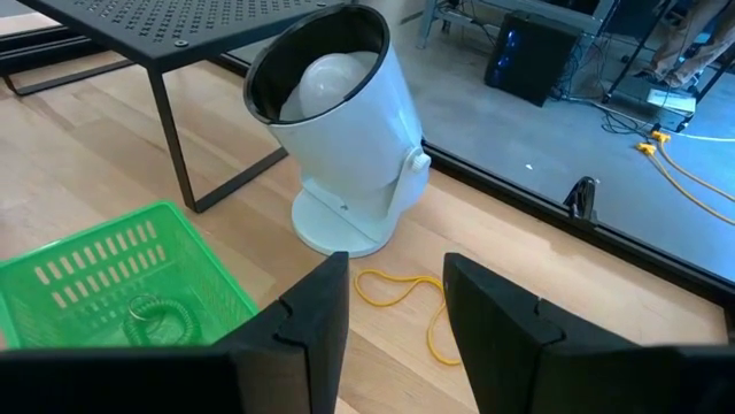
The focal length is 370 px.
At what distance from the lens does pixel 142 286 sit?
296mm

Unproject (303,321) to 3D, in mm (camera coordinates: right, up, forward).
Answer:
(-11, -20, 65)

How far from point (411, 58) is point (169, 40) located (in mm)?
2786

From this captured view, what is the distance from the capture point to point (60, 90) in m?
0.477

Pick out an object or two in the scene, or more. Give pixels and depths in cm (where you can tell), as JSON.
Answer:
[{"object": "white container", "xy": [343, 131], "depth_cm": 23.6}, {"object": "black mesh rack", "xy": [188, 23]}, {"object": "yellow rubber band", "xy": [401, 292]}]

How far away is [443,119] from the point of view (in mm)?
2234

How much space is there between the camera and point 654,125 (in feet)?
8.421

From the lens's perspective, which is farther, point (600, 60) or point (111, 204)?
point (600, 60)

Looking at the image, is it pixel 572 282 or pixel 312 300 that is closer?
pixel 312 300

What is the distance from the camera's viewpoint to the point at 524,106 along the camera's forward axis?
8.260 ft

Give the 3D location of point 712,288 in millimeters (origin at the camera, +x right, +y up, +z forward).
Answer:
(343, -83, 366)

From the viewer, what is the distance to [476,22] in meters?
2.911

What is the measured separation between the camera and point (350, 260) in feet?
1.137

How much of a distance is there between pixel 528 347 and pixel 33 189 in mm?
453

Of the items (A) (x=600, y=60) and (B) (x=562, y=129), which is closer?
(B) (x=562, y=129)

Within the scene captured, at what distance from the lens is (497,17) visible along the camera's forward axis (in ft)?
9.368

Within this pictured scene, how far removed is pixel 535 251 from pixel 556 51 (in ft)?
8.179

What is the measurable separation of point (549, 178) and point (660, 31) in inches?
79.12
